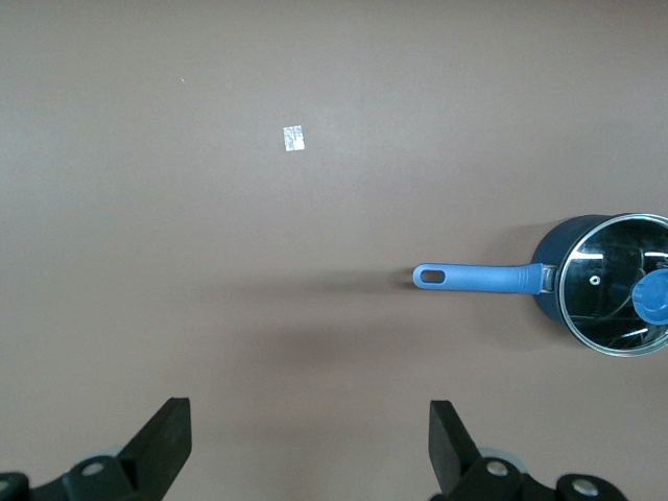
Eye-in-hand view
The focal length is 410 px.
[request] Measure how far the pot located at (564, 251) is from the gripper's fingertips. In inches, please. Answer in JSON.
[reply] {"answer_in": 16.7}
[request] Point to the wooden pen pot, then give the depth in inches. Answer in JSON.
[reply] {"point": null, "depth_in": null}
